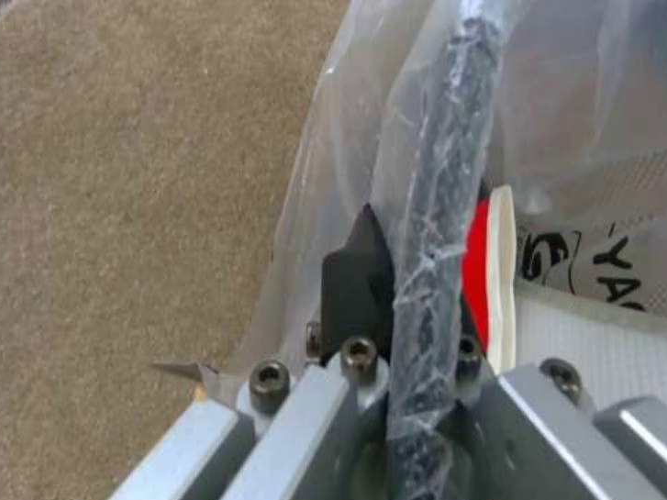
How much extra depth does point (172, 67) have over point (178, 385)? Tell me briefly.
Close to 5.1 cm.
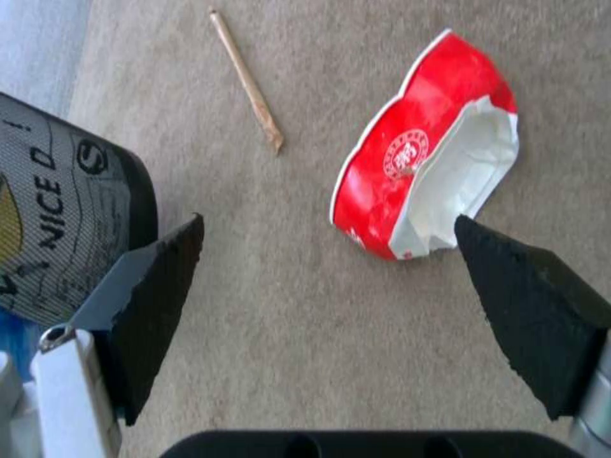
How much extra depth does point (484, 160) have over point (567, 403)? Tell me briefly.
Close to 15.9 cm.
